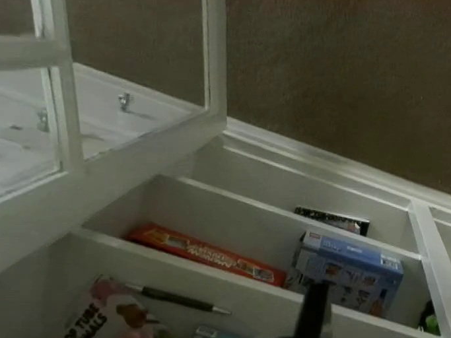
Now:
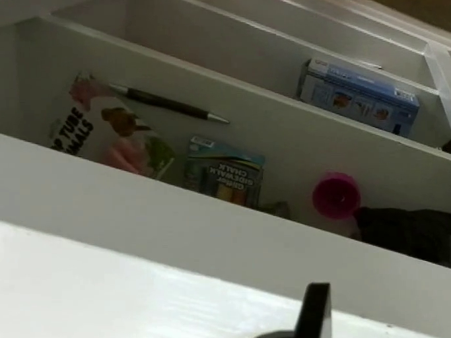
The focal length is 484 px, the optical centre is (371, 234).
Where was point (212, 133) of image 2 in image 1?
[215, 323]
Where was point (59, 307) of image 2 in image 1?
out of view
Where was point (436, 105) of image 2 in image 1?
[418, 269]
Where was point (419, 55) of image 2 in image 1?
[403, 211]
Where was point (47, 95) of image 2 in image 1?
[69, 292]
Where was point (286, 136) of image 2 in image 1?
[282, 324]
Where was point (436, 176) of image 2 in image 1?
out of view
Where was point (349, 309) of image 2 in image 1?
out of view
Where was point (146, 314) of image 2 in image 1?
out of view
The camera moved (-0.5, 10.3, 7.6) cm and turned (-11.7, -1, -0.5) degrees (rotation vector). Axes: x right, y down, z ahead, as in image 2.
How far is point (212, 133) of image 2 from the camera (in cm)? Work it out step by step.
Match in image 1: (215, 323)
Lens distortion: small
Without the rotation = (215, 323) rotated by (11.7, 1, 0.5) degrees = (226, 222)
Parallax in y = 222 - 133 = 89 px
Pixels from centre = 222 - 234 = -12 px
Depth = (focal length * move down - pixels from centre * move ahead) / parallax = (484 * 10.3 - (-12) * 7.6) / 89 = (4985.2 - (-91.2)) / 89 = 5076.4 / 89 = 57.0 cm
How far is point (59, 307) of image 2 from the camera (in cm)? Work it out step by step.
Match in image 1: out of view, so can't triangulate
Depth: about 22.7 cm
